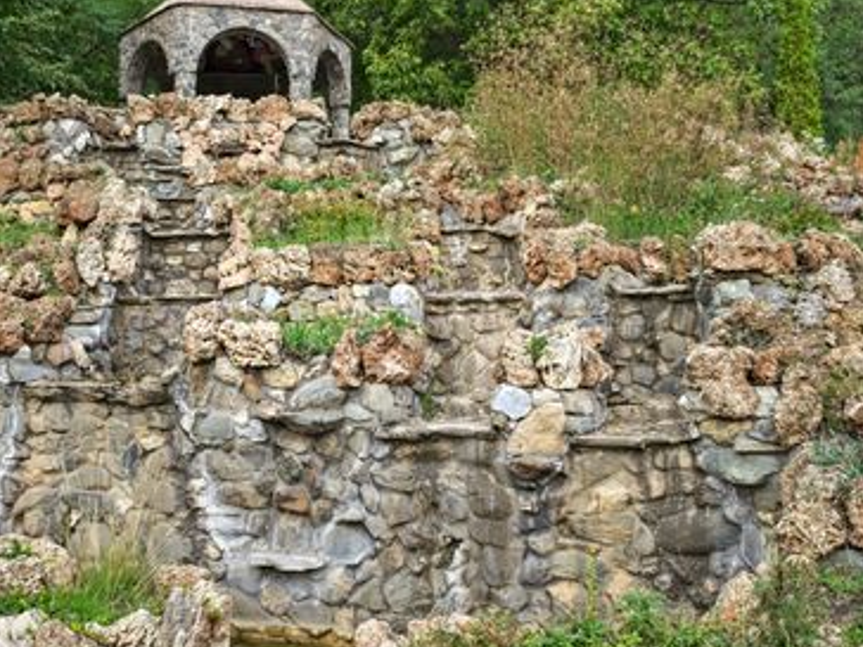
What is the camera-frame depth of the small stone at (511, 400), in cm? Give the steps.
Edge pixels: (492, 396), (531, 410)
True size across the view ≈ 29.4 cm
Size in the image = sqrt((531 - 492)^2 + (410 - 396)^2) = 41 px
Focal length ≈ 890 px
Distance = focal length * true size / size in the image = 890 * 29.4 / 41 = 638.2 cm
